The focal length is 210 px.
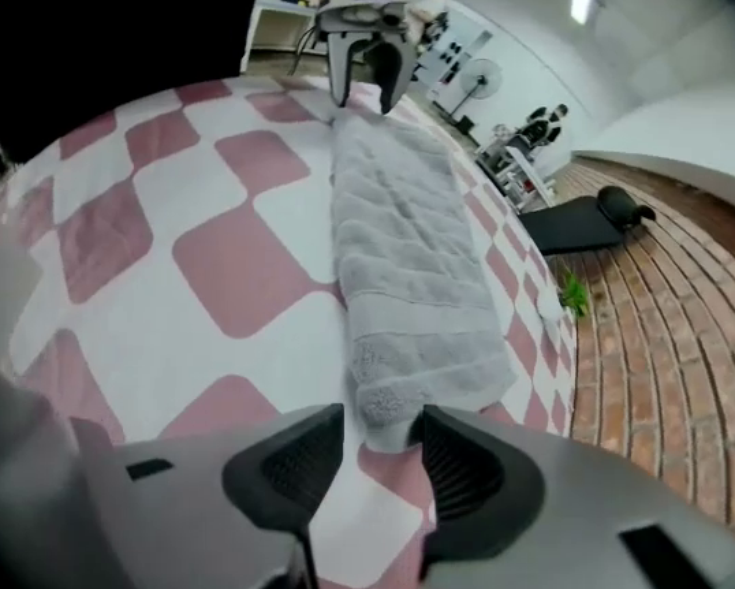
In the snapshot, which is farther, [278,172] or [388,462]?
[278,172]

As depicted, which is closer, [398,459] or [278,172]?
[398,459]

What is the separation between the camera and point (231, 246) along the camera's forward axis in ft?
0.394

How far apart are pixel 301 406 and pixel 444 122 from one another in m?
4.534

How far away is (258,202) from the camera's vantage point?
0.139m

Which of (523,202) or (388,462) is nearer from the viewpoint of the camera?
(388,462)

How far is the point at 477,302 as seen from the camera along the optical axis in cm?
19.3

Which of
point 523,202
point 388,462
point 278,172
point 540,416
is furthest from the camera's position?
point 523,202

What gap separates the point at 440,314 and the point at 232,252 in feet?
0.516

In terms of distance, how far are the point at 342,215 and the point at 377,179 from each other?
6.6cm

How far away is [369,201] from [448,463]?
7.56 inches

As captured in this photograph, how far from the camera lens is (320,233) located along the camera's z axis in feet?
0.503

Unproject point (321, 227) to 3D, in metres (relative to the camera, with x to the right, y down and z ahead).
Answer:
(-0.036, -0.052, 0.156)

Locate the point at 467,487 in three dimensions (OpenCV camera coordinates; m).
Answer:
(0.041, 0.081, 0.060)

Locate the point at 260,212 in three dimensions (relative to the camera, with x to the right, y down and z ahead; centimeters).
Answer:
(-7.7, -5.9, 13.7)

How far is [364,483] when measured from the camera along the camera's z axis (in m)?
0.101

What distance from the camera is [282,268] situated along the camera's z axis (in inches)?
5.14

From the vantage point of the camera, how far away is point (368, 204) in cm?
17.0

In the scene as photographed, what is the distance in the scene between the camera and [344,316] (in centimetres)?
13.8

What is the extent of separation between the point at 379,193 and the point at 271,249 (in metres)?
0.109

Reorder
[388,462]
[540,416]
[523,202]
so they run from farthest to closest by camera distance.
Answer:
[523,202]
[540,416]
[388,462]

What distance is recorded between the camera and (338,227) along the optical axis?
6.09 inches

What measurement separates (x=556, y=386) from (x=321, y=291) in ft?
1.354
